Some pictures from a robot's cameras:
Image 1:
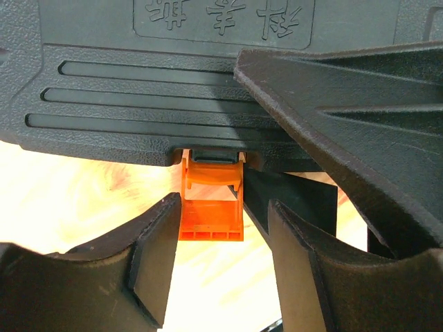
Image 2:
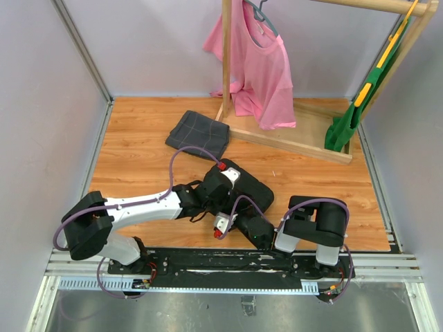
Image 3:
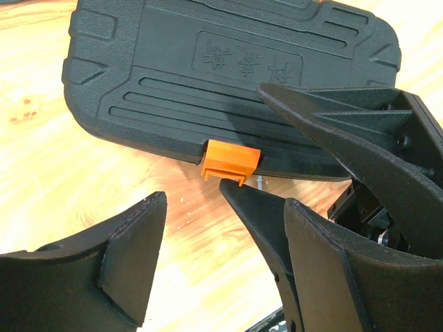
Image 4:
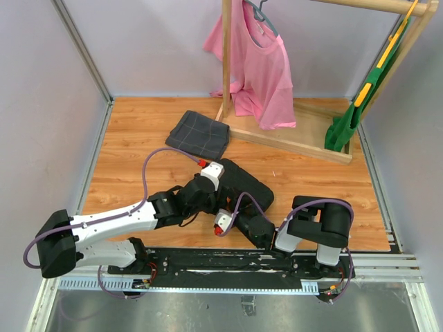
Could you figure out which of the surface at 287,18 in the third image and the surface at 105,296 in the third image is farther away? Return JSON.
{"estimate": "surface at 287,18 in the third image"}
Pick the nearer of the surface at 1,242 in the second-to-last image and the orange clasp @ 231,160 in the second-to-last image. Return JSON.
{"estimate": "orange clasp @ 231,160 in the second-to-last image"}
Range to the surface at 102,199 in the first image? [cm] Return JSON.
{"estimate_cm": 19.8}
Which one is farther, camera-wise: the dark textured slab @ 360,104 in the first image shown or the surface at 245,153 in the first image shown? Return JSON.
{"estimate": "surface at 245,153 in the first image shown"}
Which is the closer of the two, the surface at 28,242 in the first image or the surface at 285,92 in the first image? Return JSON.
{"estimate": "surface at 285,92 in the first image"}
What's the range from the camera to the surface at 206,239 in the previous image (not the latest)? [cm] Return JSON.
{"estimate_cm": 25.1}
